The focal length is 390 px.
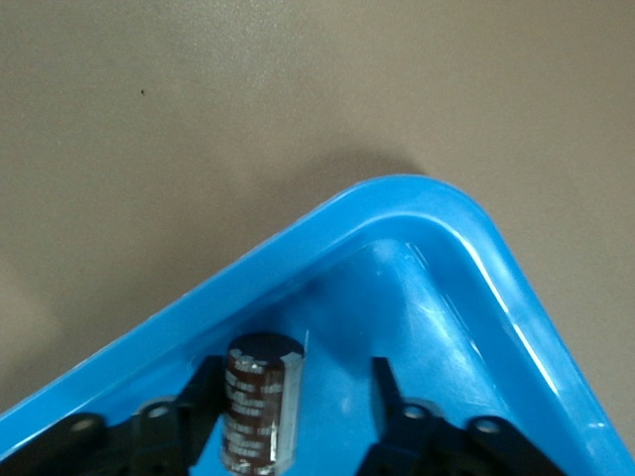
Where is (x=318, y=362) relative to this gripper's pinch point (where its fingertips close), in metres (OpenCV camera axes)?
(0.010, -0.012, -0.003)

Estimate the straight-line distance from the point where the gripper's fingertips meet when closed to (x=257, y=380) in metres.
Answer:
0.037

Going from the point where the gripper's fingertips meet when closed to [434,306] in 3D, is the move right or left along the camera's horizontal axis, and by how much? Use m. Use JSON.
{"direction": "right", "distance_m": 0.056}

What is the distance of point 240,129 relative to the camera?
0.487 feet

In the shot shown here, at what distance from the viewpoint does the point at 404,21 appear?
14.1 centimetres

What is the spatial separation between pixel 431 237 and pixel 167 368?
4.76 inches

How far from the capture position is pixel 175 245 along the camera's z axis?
15.6cm

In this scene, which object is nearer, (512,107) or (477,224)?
(477,224)

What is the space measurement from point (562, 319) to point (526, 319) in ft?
0.162

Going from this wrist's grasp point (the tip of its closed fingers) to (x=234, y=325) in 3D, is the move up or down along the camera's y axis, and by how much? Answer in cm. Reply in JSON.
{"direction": "up", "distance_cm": 2.8}

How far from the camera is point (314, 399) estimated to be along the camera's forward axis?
0.538 feet

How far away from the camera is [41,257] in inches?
6.23

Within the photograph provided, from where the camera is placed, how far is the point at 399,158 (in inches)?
5.87

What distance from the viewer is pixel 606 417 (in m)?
0.129

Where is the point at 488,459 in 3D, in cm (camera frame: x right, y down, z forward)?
(4.2, 5.4, 9.5)

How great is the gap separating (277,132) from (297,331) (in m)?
0.080

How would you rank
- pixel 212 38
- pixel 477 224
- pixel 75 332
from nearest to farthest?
pixel 477 224 → pixel 212 38 → pixel 75 332

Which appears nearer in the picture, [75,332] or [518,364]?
[518,364]

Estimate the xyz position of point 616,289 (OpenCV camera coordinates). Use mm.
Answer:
(121, 19, 156)

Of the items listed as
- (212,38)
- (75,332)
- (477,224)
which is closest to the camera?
(477,224)

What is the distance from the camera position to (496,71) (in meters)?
0.143

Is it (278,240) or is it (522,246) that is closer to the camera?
(278,240)

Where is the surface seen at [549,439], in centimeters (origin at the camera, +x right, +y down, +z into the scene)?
(9.1, 7.9, 15.1)

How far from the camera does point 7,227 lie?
15.6 cm

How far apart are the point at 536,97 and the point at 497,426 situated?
0.386ft

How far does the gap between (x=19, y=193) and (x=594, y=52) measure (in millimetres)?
229

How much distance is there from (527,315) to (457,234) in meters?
0.036
